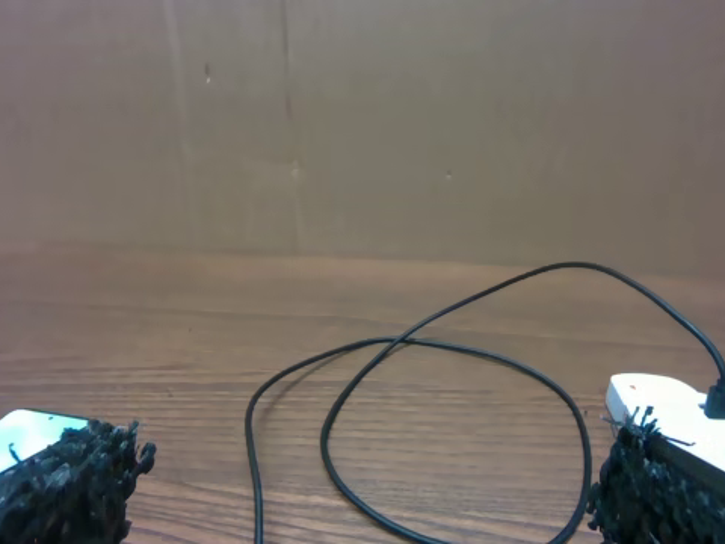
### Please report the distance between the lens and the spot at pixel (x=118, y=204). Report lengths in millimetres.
679 millimetres.

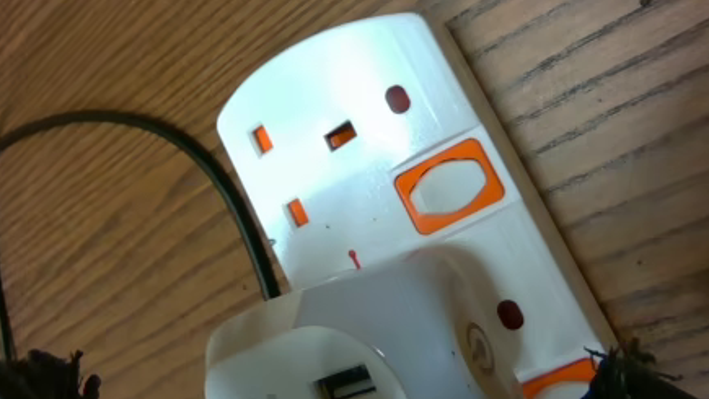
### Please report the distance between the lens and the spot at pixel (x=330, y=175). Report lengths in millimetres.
134 millimetres.

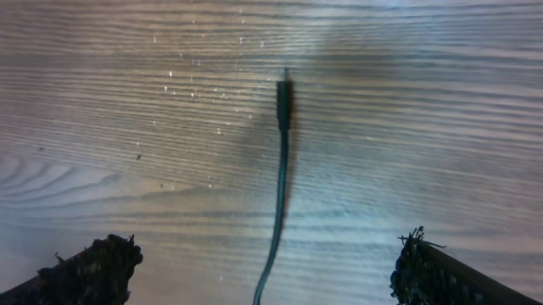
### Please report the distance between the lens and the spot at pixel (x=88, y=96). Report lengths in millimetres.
206 millimetres.

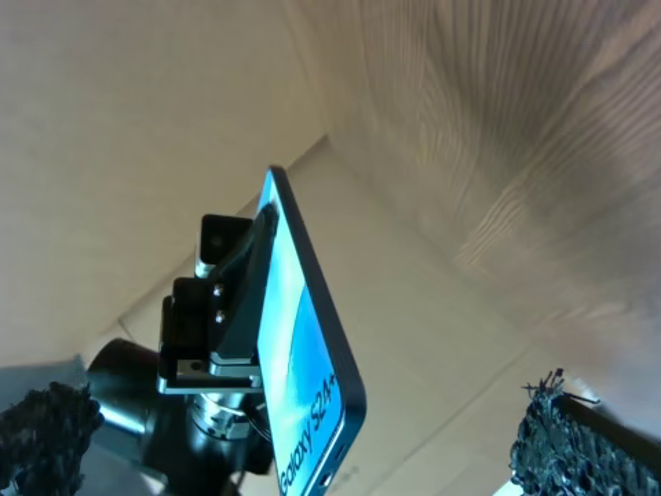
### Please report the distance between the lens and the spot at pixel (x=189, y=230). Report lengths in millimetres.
894 millimetres.

